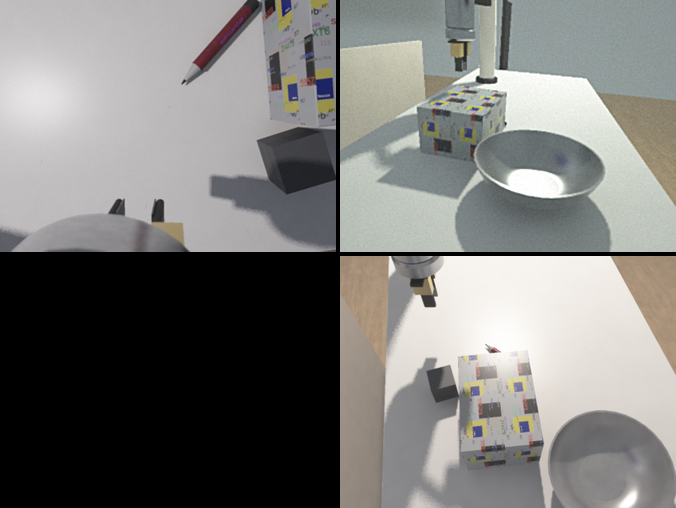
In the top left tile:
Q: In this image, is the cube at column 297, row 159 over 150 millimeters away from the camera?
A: Yes
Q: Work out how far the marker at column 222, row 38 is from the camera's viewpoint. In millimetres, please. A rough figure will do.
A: Seen from the camera, the marker at column 222, row 38 lies at a depth of 234 millimeters.
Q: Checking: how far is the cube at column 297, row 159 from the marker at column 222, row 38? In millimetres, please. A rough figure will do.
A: Measured point to point, the cube at column 297, row 159 and the marker at column 222, row 38 are 127 millimeters apart.
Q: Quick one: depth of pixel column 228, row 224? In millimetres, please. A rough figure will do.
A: The depth at pixel column 228, row 224 is 262 millimeters.
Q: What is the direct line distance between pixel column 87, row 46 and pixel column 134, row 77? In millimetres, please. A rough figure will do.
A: The distance of pixel column 87, row 46 from pixel column 134, row 77 is about 57 millimeters.
